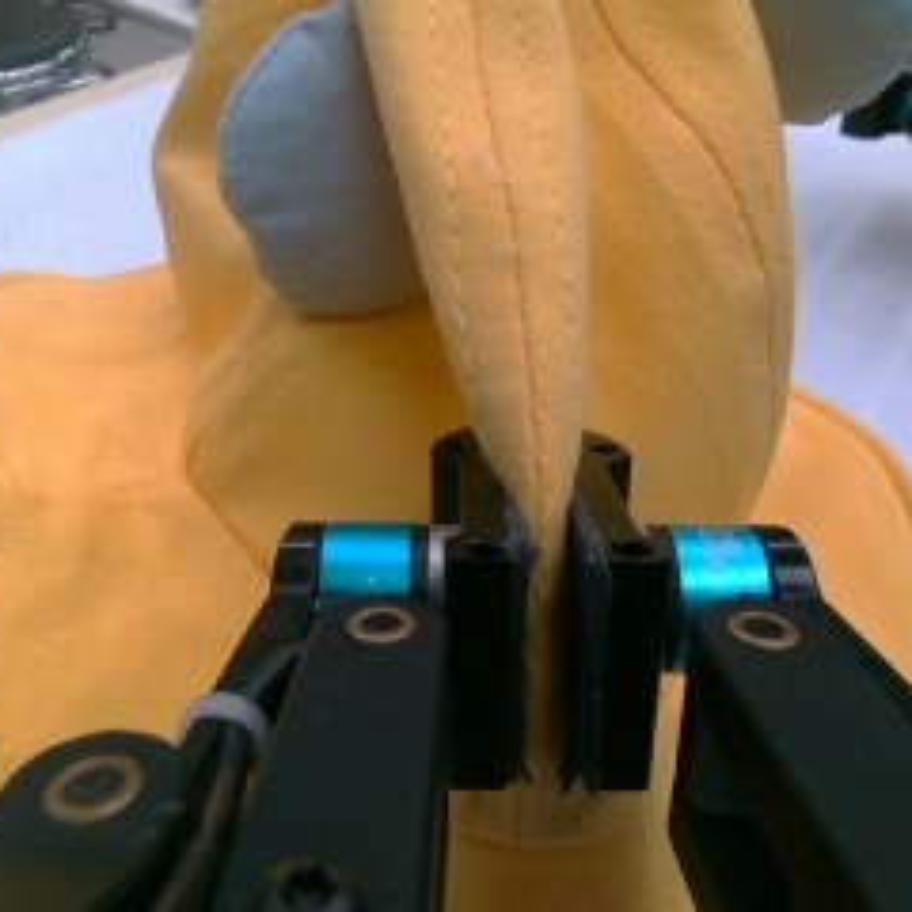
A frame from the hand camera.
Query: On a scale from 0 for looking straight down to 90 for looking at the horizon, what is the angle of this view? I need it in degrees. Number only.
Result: 45
